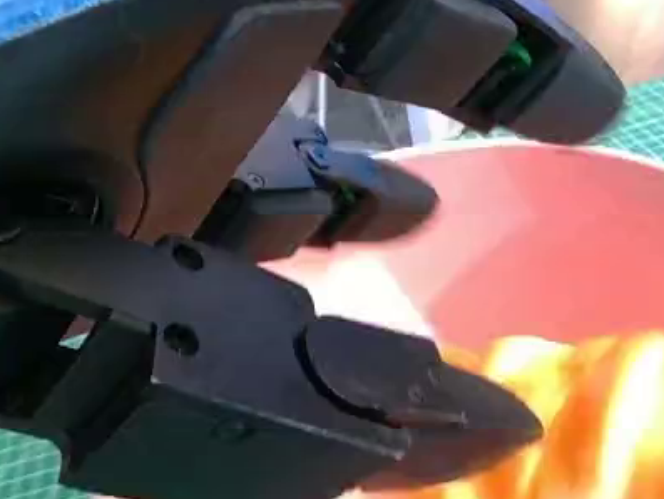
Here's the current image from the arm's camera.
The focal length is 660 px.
The spot at pixel (66,278) appears at a camera distance of 6.1 cm.
The depth of the spot at pixel (0,436) minus the depth of the spot at pixel (368,270) comes out to 6.8 cm.
In this image, the depth of the spot at pixel (29,466) is roughly 30.6 cm.
